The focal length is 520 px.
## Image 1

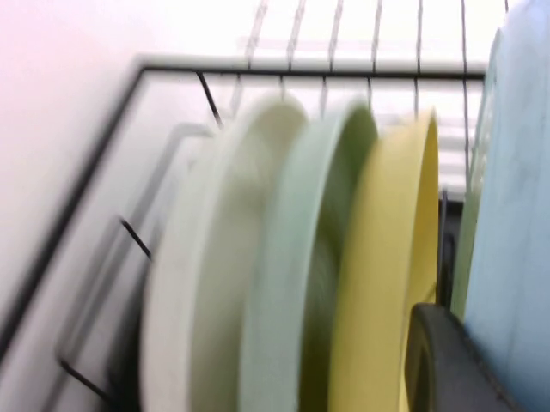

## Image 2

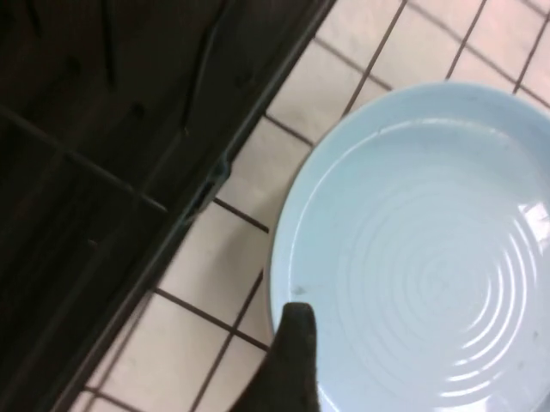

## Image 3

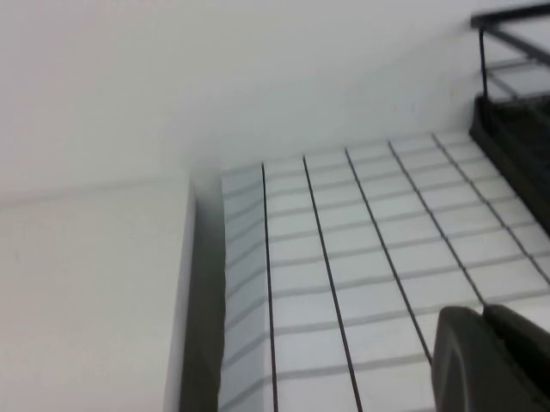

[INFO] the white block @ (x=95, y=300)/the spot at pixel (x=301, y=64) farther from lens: spot at pixel (x=301, y=64)
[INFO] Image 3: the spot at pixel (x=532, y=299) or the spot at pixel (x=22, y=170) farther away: spot at pixel (x=22, y=170)
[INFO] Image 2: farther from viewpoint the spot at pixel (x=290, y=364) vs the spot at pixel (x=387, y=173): spot at pixel (x=387, y=173)
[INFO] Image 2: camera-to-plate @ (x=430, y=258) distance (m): 0.270
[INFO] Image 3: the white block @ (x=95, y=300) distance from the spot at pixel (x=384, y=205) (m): 0.284
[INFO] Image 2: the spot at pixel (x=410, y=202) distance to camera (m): 0.271
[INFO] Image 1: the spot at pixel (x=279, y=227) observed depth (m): 0.128
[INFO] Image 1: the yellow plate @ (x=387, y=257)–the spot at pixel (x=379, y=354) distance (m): 0.023
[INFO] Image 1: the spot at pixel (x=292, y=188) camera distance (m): 0.133
